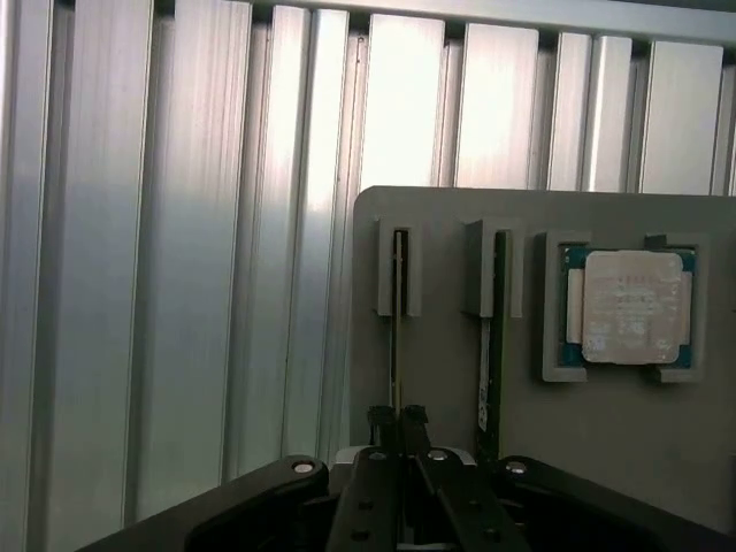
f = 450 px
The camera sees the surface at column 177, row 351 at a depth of one hundred eighty-three millimetres.
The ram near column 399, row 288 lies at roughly one hundred fifty-eight millimetres from the camera.
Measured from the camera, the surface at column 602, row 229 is one hundred eighty millimetres away.
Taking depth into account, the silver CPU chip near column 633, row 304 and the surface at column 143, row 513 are two hundred eleven millimetres apart.
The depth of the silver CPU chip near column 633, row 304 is one hundred sixty-eight millimetres.
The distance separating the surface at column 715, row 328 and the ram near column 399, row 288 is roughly one hundred thirty-five millimetres.
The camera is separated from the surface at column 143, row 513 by one hundred eighty-four millimetres.
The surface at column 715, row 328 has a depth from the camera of one hundred eighty-four millimetres.
